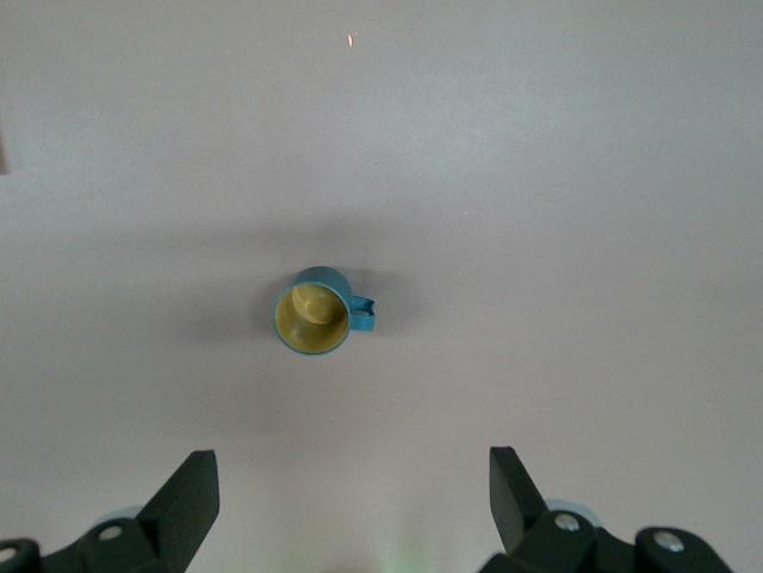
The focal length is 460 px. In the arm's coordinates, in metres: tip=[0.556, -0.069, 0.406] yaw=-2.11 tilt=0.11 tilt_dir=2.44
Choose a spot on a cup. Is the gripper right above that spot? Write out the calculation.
Cup: at (316, 310)
Where the gripper would land: (377, 262)
Error right in the picture ≈ -0.076 m
Error up in the picture ≈ -0.057 m
Picture right, in the arm's axes = (cos(yaw), sin(yaw)) = (cos(-2.11), sin(-2.11)) = (-0.513, -0.858)
Picture up, in the arm's axes = (-sin(yaw), cos(yaw)) = (0.858, -0.513)
Move = error right × picture right + error up × picture up = -0.076 × (-0.513, -0.858) + (-0.057) × (0.858, -0.513) = (-0.010, 0.094) m
New position = tip + move = (0.556, -0.069) + (-0.010, 0.094) = (0.546, 0.025) m
Length of the move = √((-0.010)² + 0.094²) = 0.095 m
Lined up (within 0.02 m)? 0.095 ≥ 0.02, so no
